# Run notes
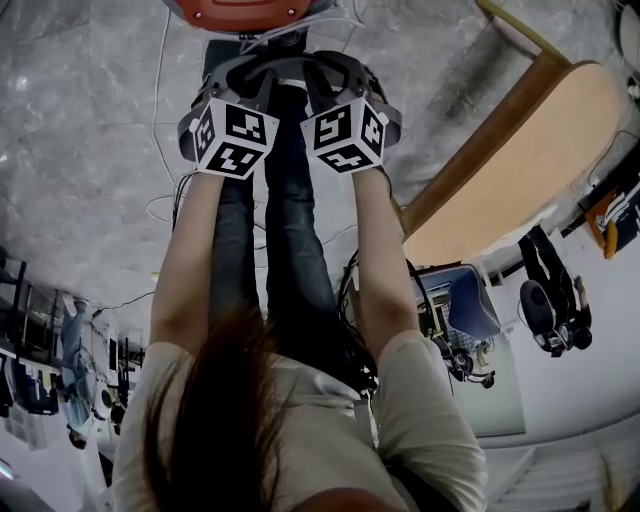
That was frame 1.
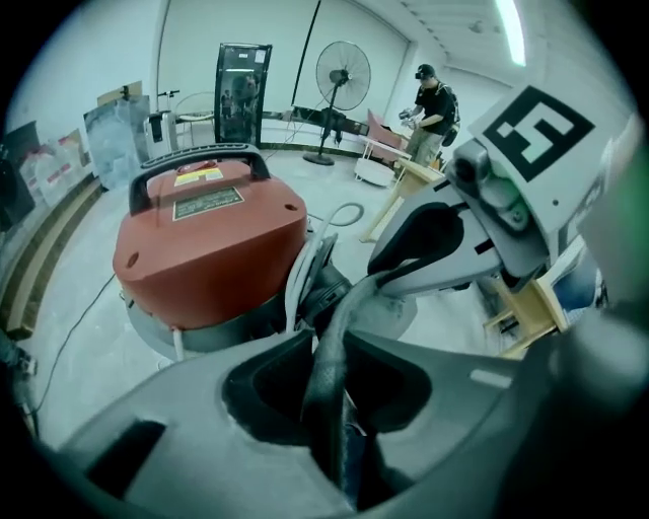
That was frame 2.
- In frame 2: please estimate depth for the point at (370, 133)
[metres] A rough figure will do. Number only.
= 2.04
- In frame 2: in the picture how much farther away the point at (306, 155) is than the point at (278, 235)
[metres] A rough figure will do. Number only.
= 1.69
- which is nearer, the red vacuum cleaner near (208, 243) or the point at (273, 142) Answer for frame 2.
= red vacuum cleaner near (208, 243)
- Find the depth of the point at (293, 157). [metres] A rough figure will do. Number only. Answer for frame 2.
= 1.72
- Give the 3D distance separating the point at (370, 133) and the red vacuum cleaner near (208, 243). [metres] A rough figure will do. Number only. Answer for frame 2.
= 2.90
